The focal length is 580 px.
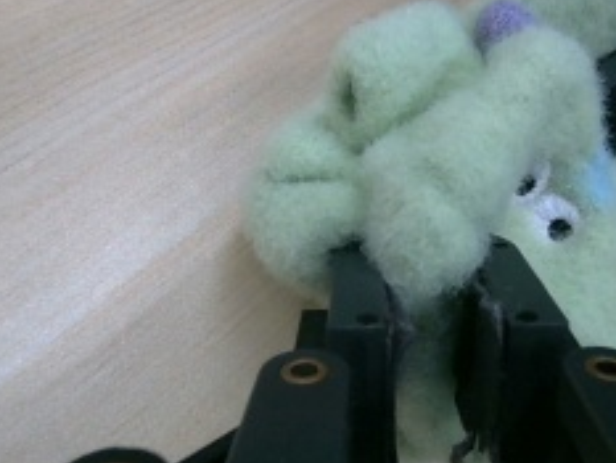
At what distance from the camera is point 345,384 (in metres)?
0.06

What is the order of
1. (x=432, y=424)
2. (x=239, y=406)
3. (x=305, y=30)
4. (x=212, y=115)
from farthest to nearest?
1. (x=305, y=30)
2. (x=212, y=115)
3. (x=239, y=406)
4. (x=432, y=424)

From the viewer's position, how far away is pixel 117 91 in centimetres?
13.2

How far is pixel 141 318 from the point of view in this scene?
11.2 cm

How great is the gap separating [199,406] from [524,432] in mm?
61

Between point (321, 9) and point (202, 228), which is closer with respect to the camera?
point (202, 228)

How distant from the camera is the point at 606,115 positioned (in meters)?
0.12

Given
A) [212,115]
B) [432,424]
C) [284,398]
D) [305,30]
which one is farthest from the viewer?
[305,30]

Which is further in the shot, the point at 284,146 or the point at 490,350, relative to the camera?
the point at 284,146

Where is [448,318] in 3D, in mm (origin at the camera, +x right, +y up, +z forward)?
(21, -13, 84)

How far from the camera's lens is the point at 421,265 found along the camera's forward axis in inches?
3.15

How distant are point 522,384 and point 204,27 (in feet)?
0.39

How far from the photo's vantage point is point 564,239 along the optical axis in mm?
107

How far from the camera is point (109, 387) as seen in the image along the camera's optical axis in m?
0.10

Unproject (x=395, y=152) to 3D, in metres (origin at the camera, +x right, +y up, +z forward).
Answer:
(0.013, 0.012, 0.087)

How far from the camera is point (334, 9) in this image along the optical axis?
168 millimetres

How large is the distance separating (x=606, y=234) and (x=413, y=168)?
4.9cm

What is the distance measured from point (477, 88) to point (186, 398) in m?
0.08

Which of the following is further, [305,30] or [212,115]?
[305,30]

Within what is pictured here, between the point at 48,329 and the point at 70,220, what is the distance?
0.02m

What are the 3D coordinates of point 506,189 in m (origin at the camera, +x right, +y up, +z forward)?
(0.034, 0.007, 0.096)

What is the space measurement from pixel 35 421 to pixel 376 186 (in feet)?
0.22

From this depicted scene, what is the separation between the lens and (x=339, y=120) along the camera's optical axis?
3.81 inches
